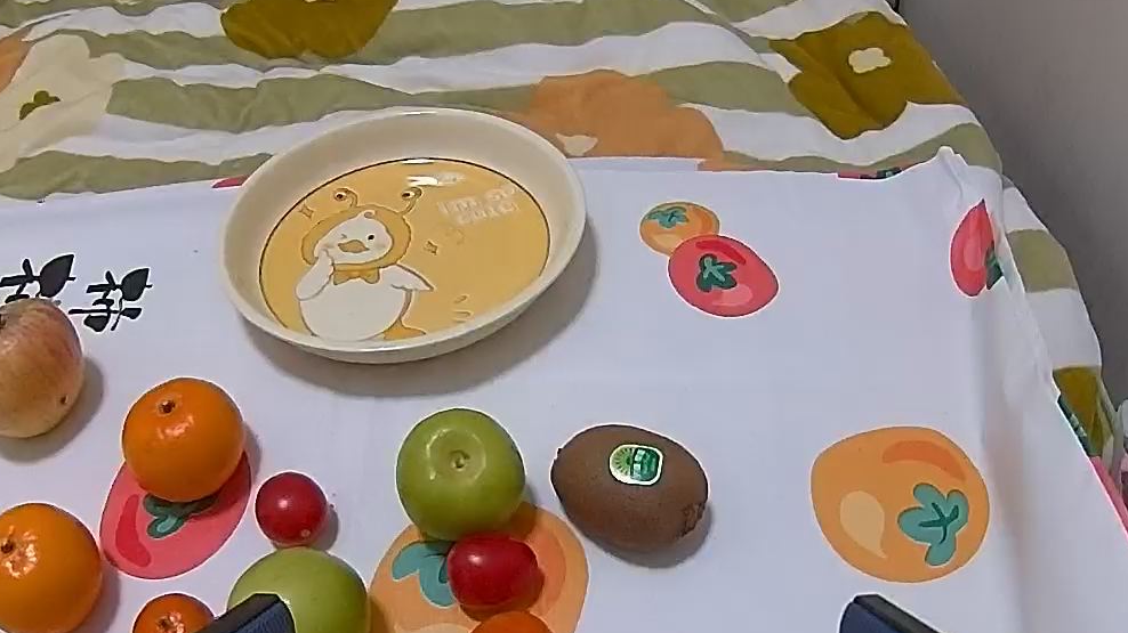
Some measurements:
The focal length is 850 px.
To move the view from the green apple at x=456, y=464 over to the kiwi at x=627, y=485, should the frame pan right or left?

right

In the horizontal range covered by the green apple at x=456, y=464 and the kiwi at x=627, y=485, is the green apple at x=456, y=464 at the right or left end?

left

